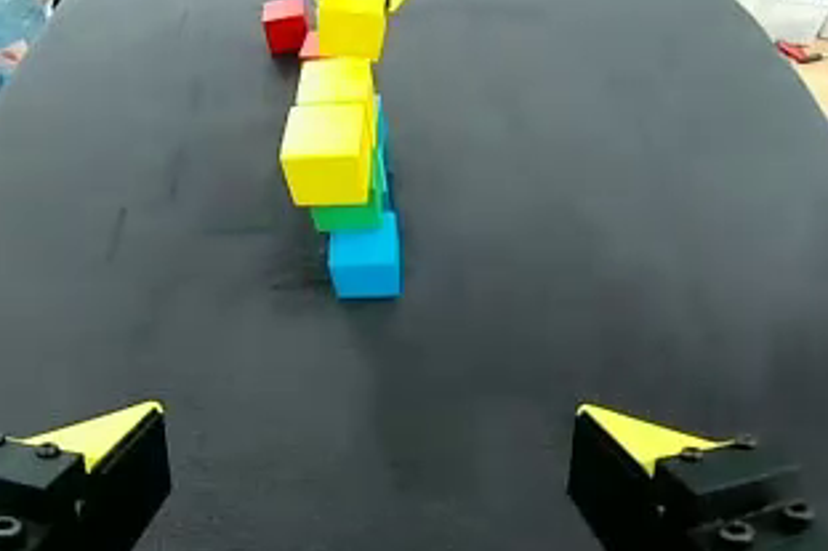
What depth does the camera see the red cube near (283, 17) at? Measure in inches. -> 15.0in.
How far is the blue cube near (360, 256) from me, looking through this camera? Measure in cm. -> 24.8cm.
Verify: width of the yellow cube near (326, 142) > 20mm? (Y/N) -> Y.
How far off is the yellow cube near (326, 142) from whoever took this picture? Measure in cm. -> 21.1cm.
